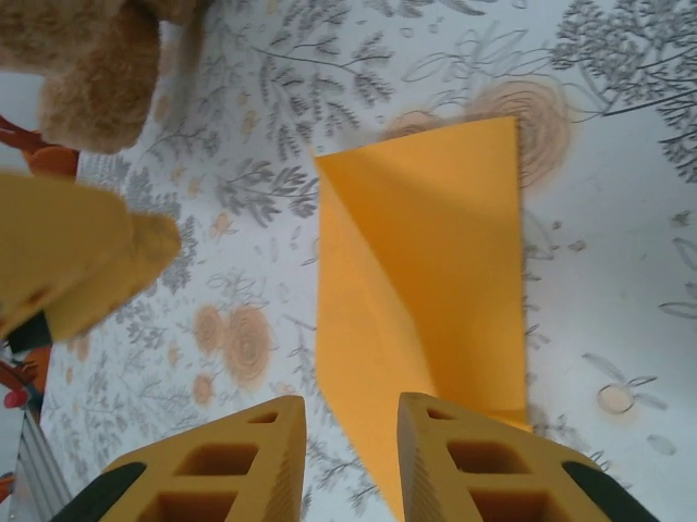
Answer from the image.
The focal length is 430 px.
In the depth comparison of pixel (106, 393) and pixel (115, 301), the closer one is pixel (115, 301).
